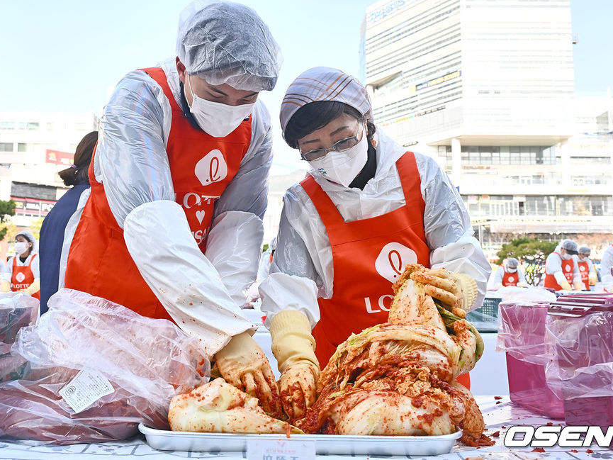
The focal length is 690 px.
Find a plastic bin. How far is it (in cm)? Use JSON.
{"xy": [528, 358], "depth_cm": 146.7}
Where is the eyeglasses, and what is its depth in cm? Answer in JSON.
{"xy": [333, 147], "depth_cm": 165.2}
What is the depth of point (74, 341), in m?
1.288
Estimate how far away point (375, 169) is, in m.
1.762
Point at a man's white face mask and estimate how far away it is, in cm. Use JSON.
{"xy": [217, 115], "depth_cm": 153.3}
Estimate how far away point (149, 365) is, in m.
1.279
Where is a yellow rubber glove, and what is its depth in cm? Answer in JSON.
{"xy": [295, 361], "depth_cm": 141.9}
